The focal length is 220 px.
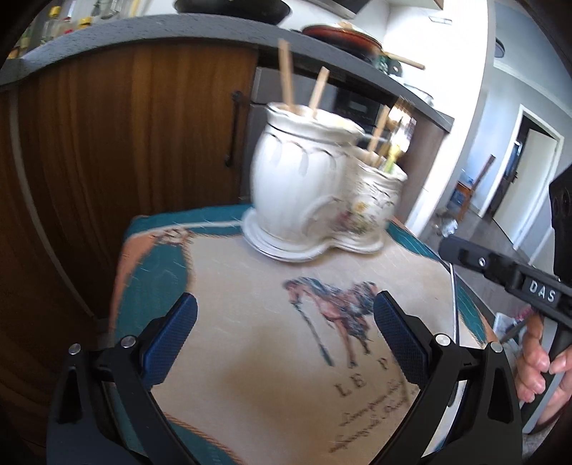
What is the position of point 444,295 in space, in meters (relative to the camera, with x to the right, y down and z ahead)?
(0.225, 0.085, 0.239)

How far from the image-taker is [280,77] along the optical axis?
1.136 feet

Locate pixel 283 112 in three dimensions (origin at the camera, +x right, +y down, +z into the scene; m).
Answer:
(0.000, -0.095, 0.153)

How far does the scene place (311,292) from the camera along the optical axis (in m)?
0.216

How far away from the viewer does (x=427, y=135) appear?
739mm

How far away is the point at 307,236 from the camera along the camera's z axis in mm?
216

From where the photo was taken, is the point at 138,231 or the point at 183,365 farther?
the point at 138,231

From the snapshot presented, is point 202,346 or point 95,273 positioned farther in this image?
point 95,273

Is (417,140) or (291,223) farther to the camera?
(417,140)

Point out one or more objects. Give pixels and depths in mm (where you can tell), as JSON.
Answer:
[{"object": "white ceramic double-pot holder", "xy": [304, 193], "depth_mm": 176}, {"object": "horse-print cloth", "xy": [250, 340], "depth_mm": 164}, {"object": "doorway", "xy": [518, 168]}, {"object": "wooden cabinet", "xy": [125, 143], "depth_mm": 279}]

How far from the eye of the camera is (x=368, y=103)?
0.489 meters

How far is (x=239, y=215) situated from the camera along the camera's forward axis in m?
0.287

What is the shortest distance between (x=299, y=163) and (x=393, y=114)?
20.0 centimetres

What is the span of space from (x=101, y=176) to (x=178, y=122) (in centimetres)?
17.1

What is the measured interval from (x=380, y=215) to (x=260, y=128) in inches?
12.00

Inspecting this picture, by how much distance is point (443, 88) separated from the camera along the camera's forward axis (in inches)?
28.10

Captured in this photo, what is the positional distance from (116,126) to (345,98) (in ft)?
1.619

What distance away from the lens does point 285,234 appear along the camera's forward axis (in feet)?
0.700
